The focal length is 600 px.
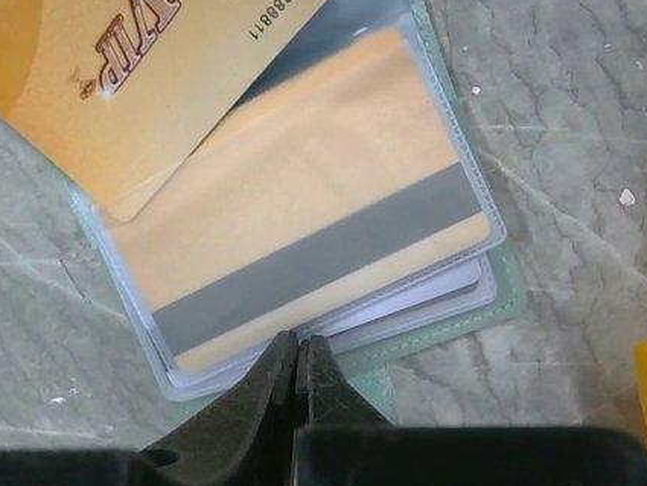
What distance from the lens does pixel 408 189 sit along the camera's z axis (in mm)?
142

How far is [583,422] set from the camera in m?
0.169

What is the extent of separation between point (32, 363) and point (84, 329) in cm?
2.0

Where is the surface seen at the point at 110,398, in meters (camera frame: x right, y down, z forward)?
(-0.063, 0.046, 0.175)

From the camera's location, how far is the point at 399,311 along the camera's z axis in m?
0.151

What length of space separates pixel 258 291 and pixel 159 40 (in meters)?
0.063

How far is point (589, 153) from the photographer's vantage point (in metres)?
0.152

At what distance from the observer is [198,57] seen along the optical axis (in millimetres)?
139

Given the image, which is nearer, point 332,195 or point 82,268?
point 332,195

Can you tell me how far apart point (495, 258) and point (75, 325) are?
0.119 m

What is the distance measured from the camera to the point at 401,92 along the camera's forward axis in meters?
0.140

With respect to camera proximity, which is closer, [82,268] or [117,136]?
[117,136]

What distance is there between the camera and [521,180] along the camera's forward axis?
155 millimetres

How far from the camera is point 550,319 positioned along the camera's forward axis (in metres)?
0.162

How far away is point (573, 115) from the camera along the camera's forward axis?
0.494ft

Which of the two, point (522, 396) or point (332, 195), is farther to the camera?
point (522, 396)

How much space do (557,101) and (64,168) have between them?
4.85 inches

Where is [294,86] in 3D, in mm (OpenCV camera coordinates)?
(-7, -37, 142)

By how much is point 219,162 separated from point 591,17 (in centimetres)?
9.6

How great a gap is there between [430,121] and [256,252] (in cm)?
5.2

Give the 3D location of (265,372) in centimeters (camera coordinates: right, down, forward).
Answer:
(-1.1, 2.5, 11.4)
